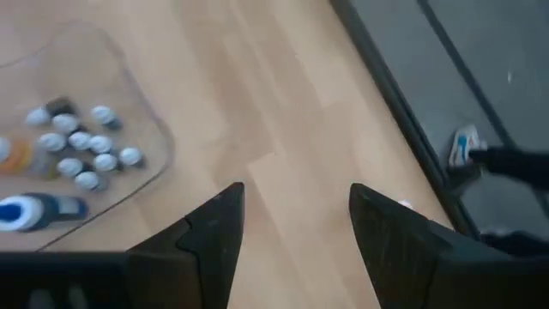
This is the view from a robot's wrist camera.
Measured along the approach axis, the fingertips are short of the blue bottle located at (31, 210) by 9 cm.
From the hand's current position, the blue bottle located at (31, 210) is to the left.
